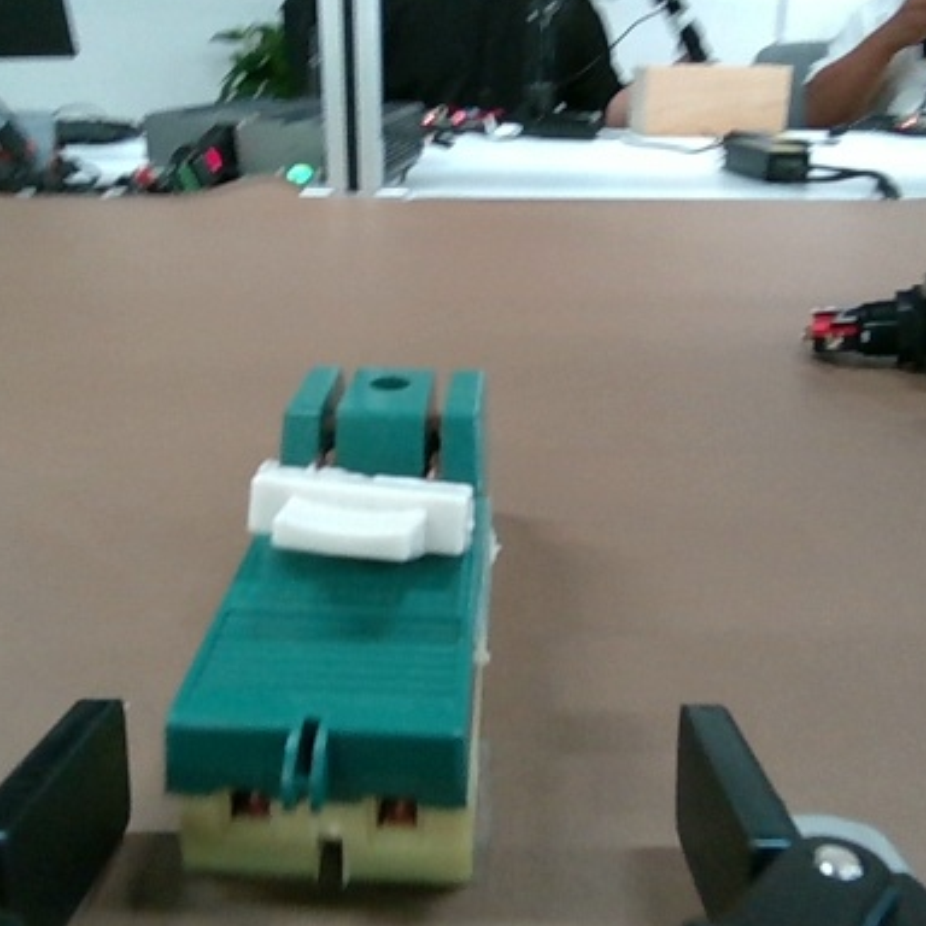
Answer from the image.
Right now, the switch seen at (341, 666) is 0.03 m from the gripper tips.
